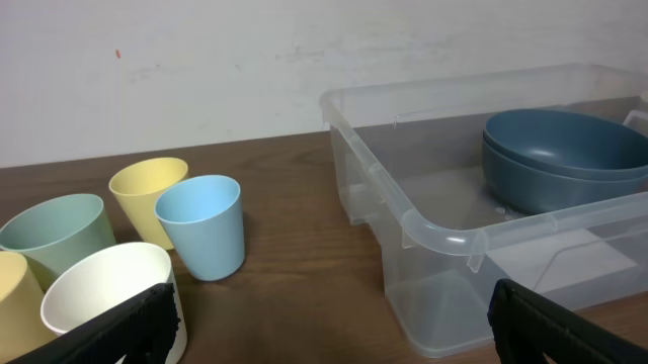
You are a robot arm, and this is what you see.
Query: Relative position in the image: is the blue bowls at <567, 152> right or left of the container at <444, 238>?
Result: right
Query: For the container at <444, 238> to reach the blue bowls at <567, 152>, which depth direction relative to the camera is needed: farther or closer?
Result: farther
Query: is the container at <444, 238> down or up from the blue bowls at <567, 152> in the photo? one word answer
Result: down
